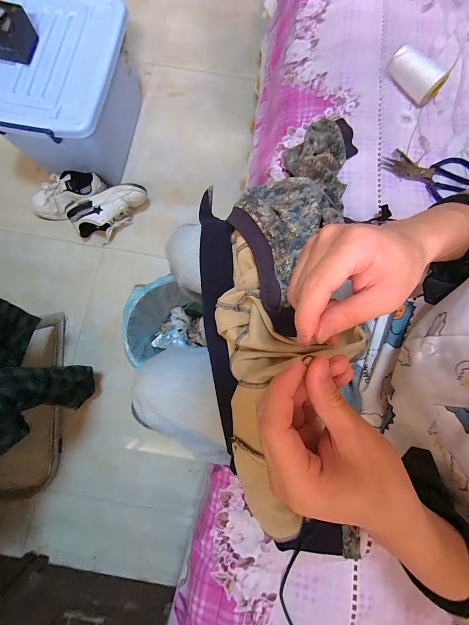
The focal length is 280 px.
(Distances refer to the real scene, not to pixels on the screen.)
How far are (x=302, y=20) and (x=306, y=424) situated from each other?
0.891 m

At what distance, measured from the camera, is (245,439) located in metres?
0.353

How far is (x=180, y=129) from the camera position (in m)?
1.071

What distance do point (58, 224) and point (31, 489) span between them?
0.839 m

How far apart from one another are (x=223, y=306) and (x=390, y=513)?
0.271 metres

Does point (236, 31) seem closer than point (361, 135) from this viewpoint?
No

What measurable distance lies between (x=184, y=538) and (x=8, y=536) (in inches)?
19.24

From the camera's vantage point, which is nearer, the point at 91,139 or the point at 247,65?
the point at 91,139

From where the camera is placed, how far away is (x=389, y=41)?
60.1 cm

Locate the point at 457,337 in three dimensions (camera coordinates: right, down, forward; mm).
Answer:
(198, 22, 247)

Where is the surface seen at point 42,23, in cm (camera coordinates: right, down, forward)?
(-53.6, -80.9, 77.9)

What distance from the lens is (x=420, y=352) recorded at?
0.277m

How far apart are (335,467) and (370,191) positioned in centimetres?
54.4

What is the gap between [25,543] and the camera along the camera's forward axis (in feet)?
2.559

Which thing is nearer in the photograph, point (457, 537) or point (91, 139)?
point (457, 537)

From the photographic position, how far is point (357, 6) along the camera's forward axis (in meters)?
0.597

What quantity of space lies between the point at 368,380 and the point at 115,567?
0.929m

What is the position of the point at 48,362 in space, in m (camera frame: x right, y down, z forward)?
(-0.554, 0.148, 0.831)

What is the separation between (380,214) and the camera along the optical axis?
0.528m

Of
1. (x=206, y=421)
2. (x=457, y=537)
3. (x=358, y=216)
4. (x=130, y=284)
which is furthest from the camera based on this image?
(x=130, y=284)

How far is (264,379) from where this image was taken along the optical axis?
33.4 centimetres

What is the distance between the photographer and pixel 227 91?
110.7 centimetres

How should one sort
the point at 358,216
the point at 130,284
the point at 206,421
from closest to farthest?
1. the point at 206,421
2. the point at 358,216
3. the point at 130,284
